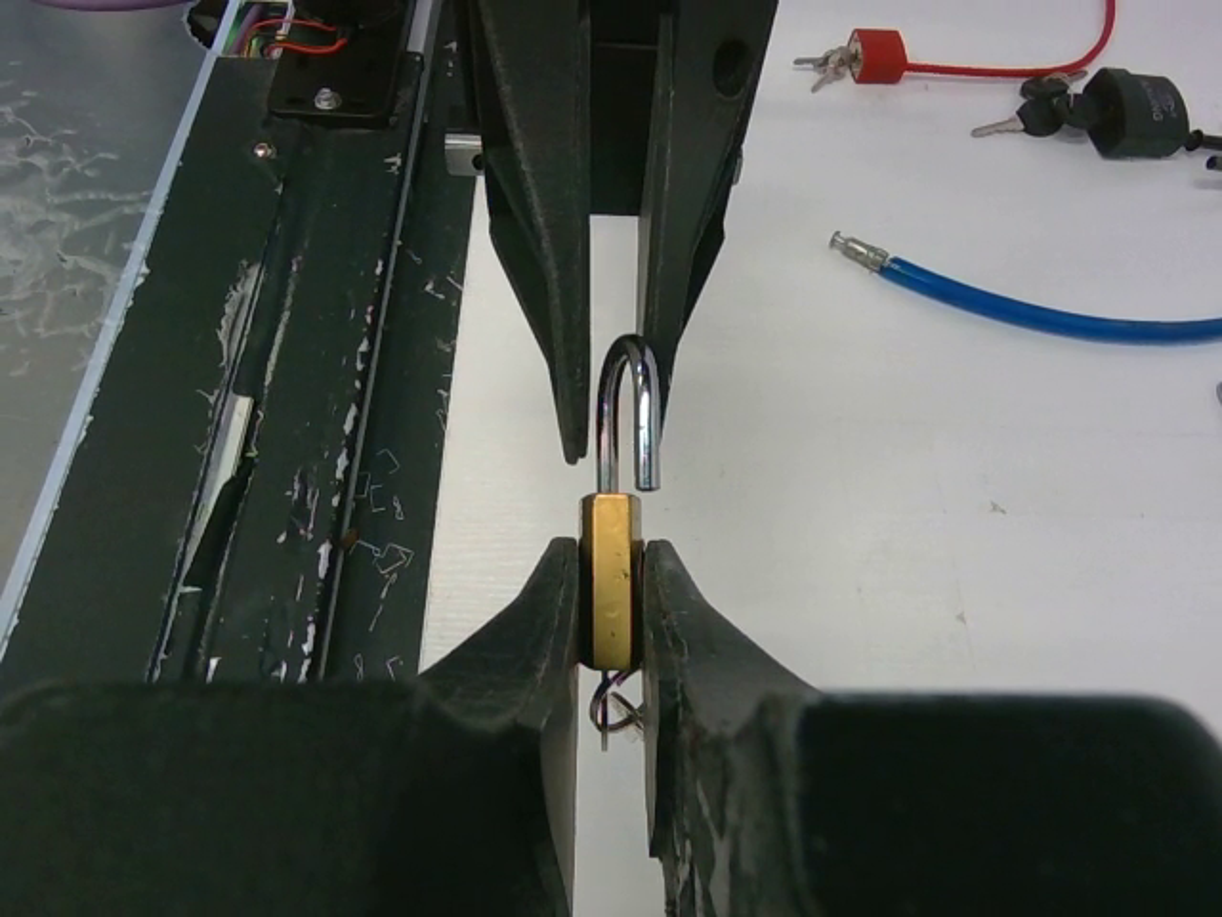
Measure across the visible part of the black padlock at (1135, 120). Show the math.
Real size ≈ 5.1 cm
Opposite edges: (1135, 75), (1135, 157)
Apparent size = 157 - 75 = 82 px
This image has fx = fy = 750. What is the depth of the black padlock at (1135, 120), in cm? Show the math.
Distance = focal length * real size / apparent size = 750 * 5.1 / 82 = 46.6 cm
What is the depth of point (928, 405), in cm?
38.2
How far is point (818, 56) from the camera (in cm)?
49.8
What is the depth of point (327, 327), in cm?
37.5
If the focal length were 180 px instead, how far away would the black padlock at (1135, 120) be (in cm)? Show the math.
Distance = focal length * real size / apparent size = 180 * 5.1 / 82 = 11.2 cm
